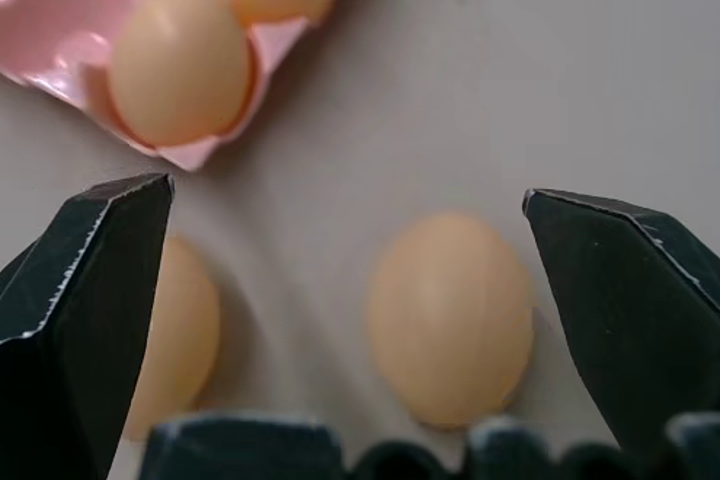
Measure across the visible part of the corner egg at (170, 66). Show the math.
Actual size ≈ 4.0 cm
Endpoints: (109, 85), (247, 44)
Apparent size = √((247 − 109)² + (85 − 44)²) = 144 px
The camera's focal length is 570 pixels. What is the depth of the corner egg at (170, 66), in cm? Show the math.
Depth = focal length × actual size / apparent size = 570 × 4.0 / 144 = 15.8 cm
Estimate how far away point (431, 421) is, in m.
0.124
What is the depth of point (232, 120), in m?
0.163
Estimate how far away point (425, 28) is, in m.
0.203
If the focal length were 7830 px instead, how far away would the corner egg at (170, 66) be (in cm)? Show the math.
Depth = focal length × actual size / apparent size = 7830 × 4.0 / 144 = 217.5 cm
